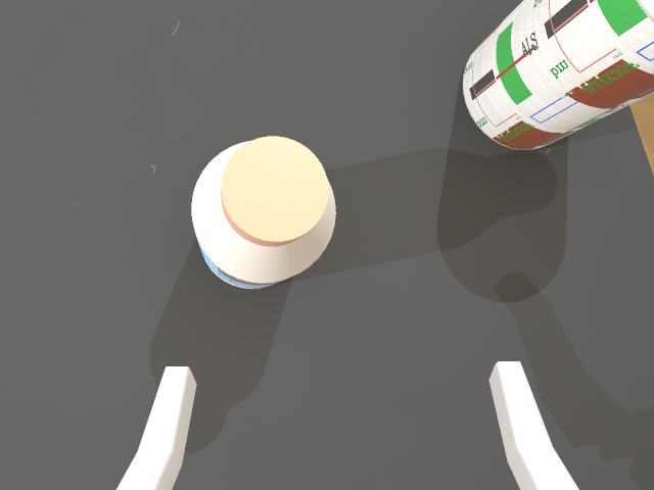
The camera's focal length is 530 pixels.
What's the 3D distance the bottle at 263,211 to the can at 559,68? ~14.4 centimeters.
So how far away from us is the bottle at 263,211 in this picture? ~14.7 centimeters.
Is the gap between the camera and the can at 559,68 smaller than 40 centimeters? Yes.
Guess how far pixel 120,215 is from the lens. ~24.4 centimeters.
Is pixel 131,338 nearer to the point the photo was taken from than pixel 450,109? Yes.
From where this photo was taken, how far away is pixel 596,337? ~28.6 centimeters.
What depth does the camera see pixel 268,456 at? ~24.5 centimeters.
Along the viewing direction, how far away is pixel 458,306? ~27.2 centimeters.
